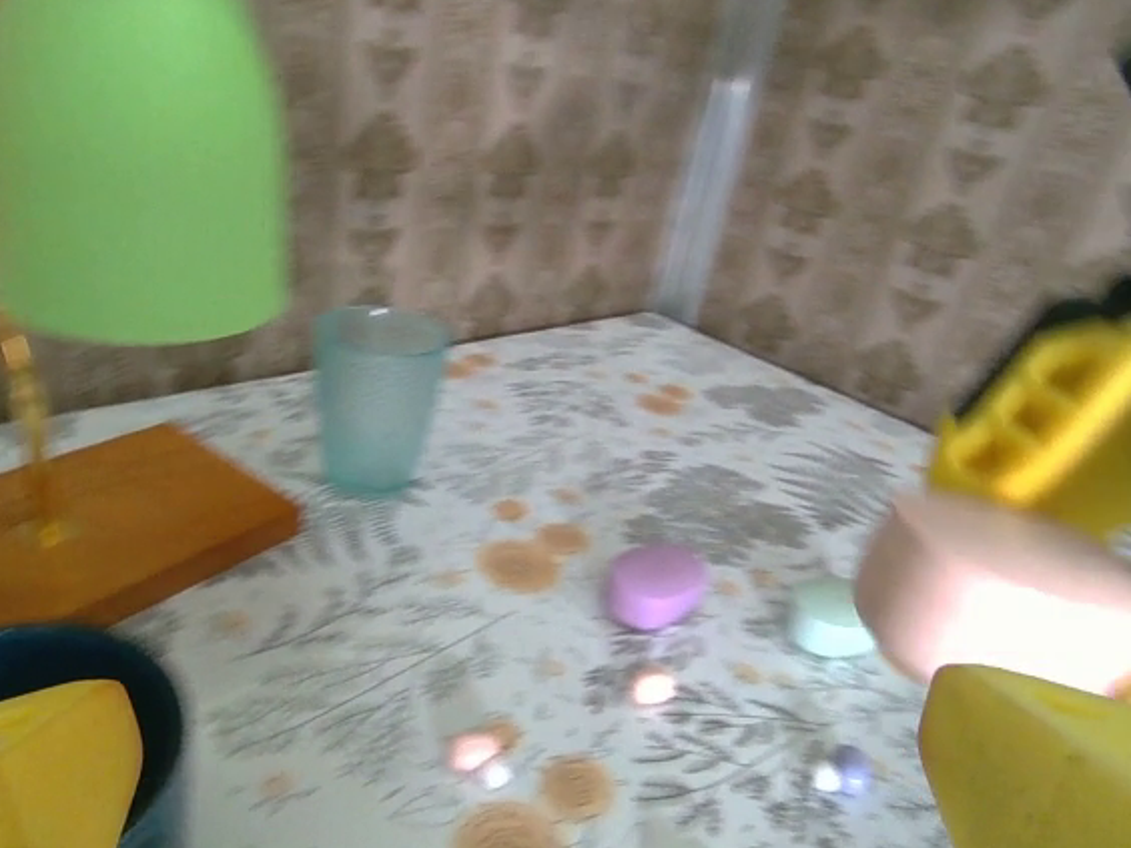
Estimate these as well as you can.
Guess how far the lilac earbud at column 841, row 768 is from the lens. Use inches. About 12.8 in
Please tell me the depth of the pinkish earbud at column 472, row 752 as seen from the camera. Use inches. About 11.9 in
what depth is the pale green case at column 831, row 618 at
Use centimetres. About 39.8 cm
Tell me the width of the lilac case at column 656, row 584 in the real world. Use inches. About 2.1 in
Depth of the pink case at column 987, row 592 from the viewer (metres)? About 0.127 m
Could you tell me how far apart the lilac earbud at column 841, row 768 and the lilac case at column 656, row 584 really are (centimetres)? About 11.6 cm
